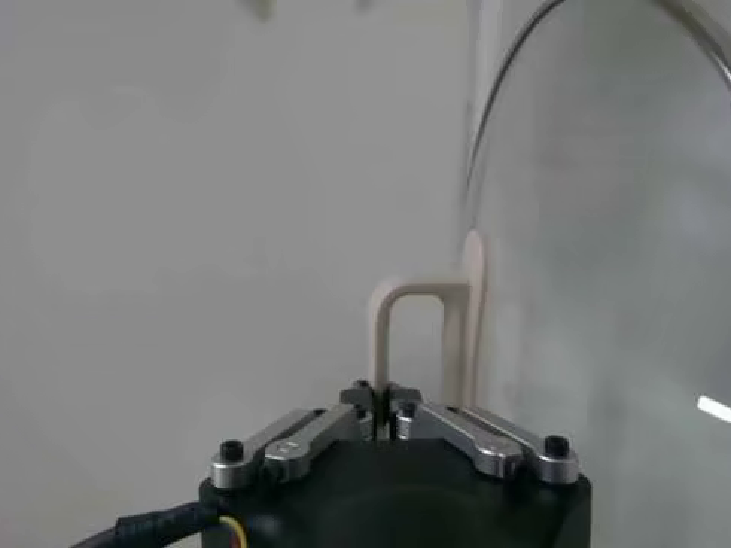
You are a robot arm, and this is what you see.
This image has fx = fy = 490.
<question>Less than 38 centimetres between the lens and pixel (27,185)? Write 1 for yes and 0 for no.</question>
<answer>0</answer>
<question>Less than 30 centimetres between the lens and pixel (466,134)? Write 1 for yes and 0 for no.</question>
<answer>0</answer>
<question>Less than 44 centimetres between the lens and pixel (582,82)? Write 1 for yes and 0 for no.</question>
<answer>1</answer>
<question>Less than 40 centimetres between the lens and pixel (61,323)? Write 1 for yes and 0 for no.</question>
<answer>0</answer>
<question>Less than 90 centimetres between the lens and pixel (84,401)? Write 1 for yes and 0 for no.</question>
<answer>1</answer>
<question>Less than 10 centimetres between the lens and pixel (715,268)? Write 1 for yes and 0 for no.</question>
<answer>0</answer>
